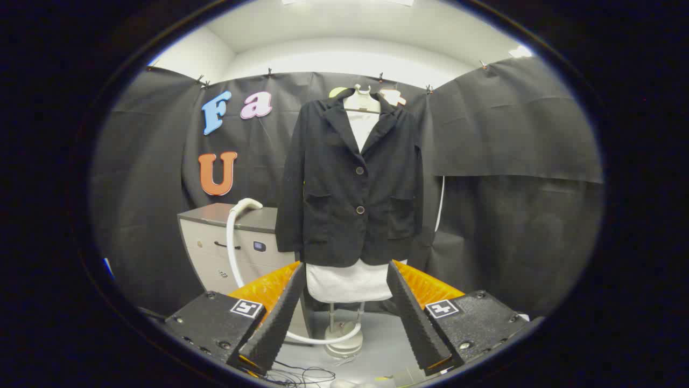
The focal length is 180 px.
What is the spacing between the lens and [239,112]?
2.866 ft

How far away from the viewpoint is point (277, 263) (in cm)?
49.9

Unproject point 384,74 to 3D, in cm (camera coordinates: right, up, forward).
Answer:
(24.7, 103.7, 92.8)

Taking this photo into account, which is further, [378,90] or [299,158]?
[378,90]

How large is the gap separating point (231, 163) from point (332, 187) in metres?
0.822

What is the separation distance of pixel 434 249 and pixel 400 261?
682 mm

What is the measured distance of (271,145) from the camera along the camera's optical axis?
91.9cm

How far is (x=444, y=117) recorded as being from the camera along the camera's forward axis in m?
0.879

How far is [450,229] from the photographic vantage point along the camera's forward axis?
0.976 m

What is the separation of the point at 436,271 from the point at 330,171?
1.048 meters

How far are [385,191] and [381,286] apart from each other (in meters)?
0.379

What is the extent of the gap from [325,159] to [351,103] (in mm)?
256

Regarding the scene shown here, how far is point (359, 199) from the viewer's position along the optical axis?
0.492 m

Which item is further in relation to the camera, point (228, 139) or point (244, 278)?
point (228, 139)

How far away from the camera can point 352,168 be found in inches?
19.31

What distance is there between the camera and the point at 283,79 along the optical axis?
34.43 inches

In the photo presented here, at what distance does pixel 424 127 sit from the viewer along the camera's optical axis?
3.342 feet

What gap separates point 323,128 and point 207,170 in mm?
931

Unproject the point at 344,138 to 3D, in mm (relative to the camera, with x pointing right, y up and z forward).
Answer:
(-15, 203, 474)

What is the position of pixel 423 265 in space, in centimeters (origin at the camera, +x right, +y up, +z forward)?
(52.4, -52.4, 108.9)
